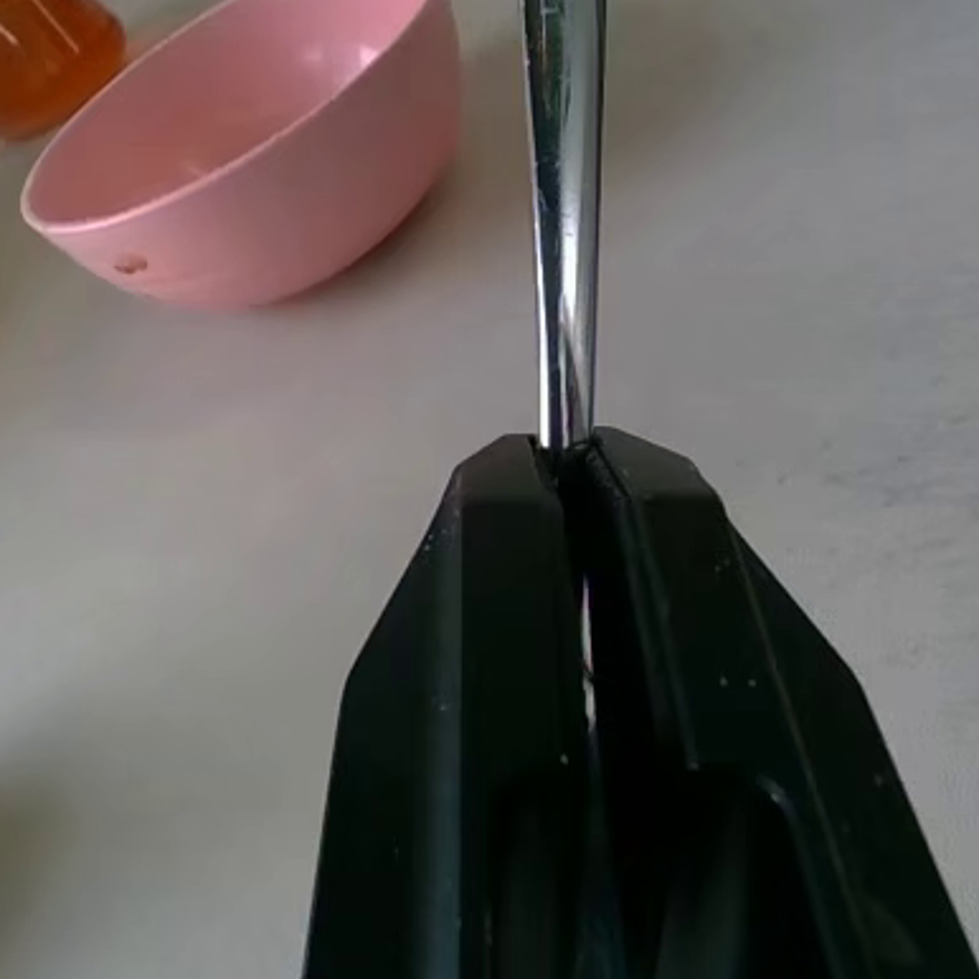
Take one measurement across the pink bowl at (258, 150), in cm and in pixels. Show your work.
Actual size ≈ 11.1 cm
Edge pixels: (80, 262), (454, 28)
Size in pixels = √((454 − 80)² + (262 − 28)²) = 441 px
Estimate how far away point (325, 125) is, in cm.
22.6
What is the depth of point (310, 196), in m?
0.24
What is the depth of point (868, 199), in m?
0.20
